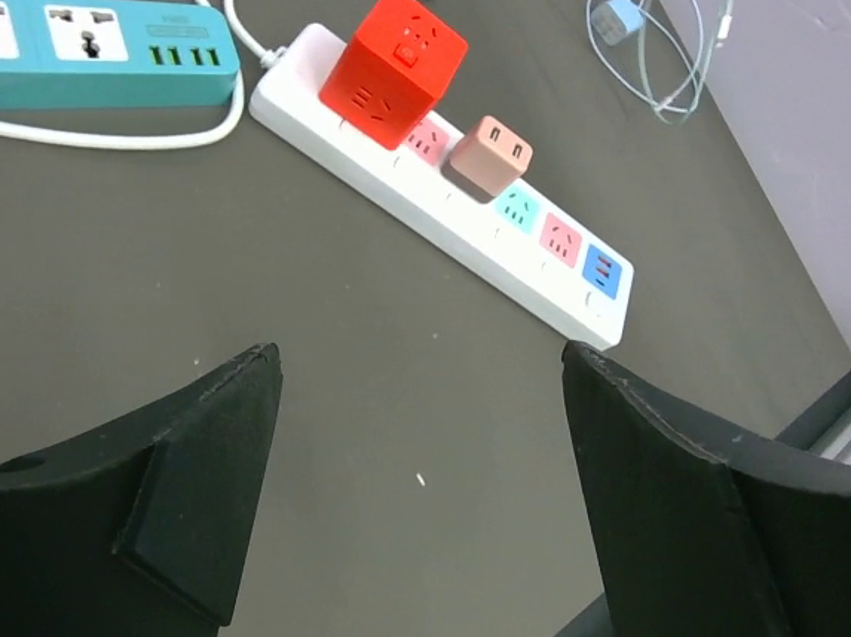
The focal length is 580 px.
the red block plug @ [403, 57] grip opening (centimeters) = 6
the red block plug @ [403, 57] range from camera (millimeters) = 323
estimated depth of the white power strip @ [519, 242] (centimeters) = 40
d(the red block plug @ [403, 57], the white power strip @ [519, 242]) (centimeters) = 15
